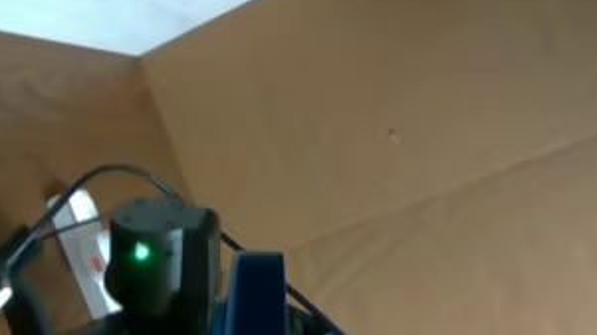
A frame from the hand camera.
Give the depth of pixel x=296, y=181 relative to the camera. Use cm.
107.3cm
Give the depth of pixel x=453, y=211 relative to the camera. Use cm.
102.3cm
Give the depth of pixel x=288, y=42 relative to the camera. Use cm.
105.6cm
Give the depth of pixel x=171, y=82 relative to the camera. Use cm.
110.7cm
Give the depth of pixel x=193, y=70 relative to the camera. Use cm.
109.6cm
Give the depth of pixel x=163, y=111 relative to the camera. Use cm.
111.2cm
